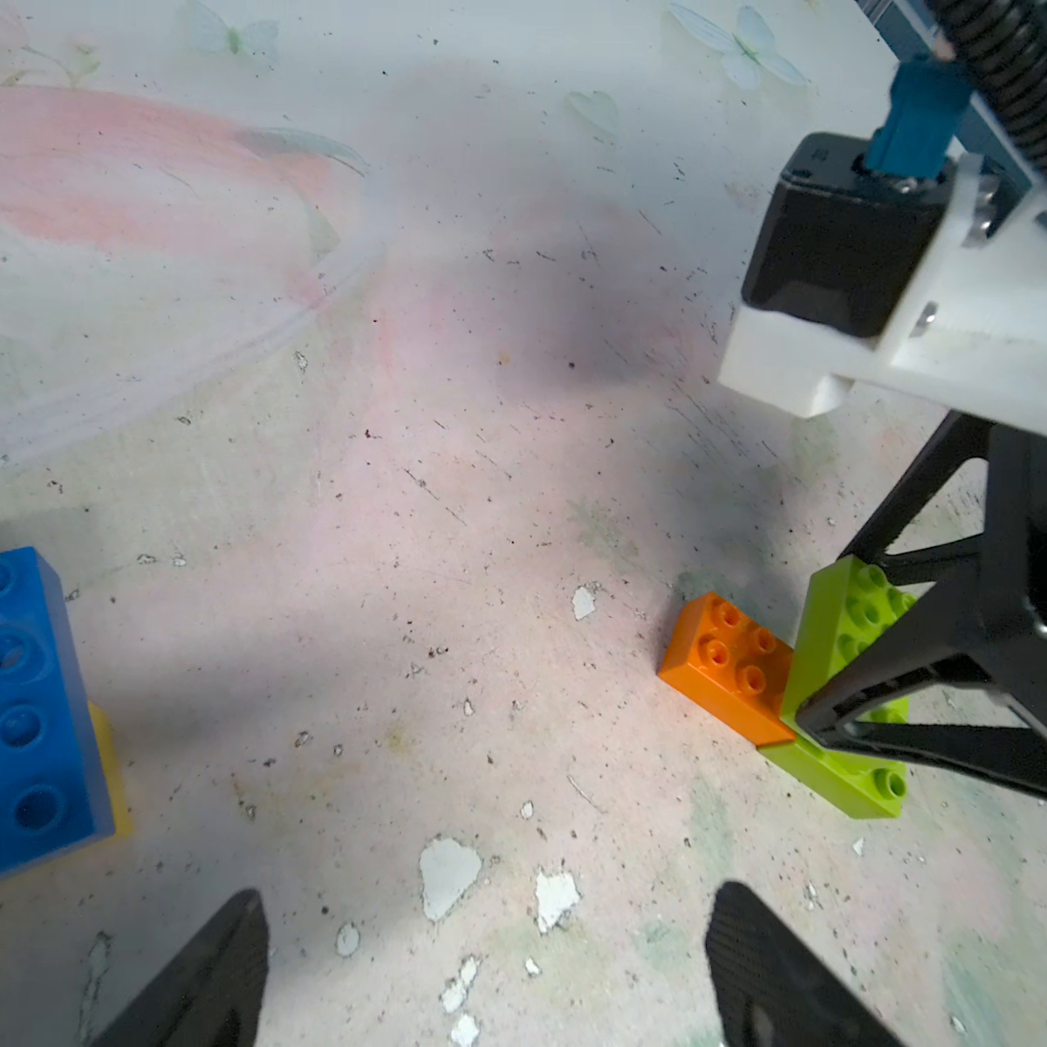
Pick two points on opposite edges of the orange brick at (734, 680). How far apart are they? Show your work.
True size ≈ 3.5 cm
Edge pixels: (711, 713), (769, 632)
Size in the image = √((769 − 711)² + (713 − 632)²) = 100 px
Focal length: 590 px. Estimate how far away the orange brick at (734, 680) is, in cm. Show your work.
Depth = focal length × true size ÷ size in the image = 590 × 3.5 ÷ 100 = 20.6 cm
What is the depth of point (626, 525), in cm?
24.1
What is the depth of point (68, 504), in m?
0.178
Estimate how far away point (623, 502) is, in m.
0.245
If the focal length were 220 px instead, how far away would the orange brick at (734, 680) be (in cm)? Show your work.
Depth = focal length × true size ÷ size in the image = 220 × 3.5 ÷ 100 = 7.7 cm
